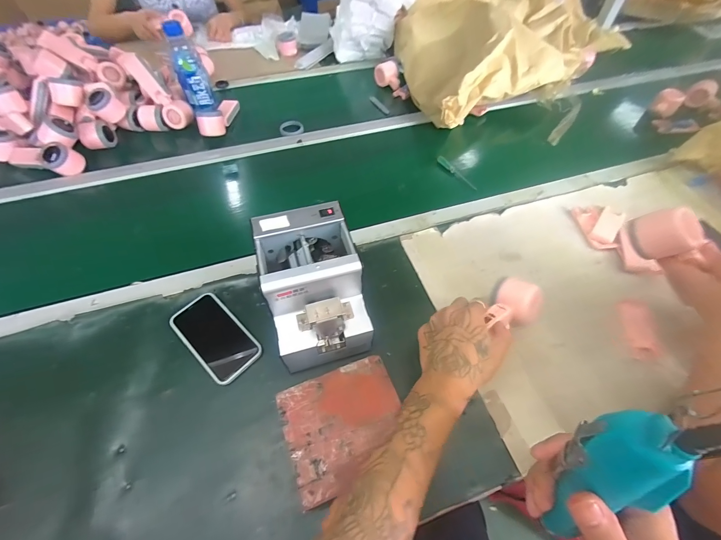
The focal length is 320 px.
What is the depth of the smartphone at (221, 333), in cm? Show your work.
Opposite edges: (187, 304), (244, 371)
Actual size across the line of sight: about 13.4 cm
Size in the image = sqrt((244 - 187)^2 + (371 - 304)^2) = 88 px
Distance = focal length * actual size / size in the image = 320 * 13.4 / 88 = 48.7 cm
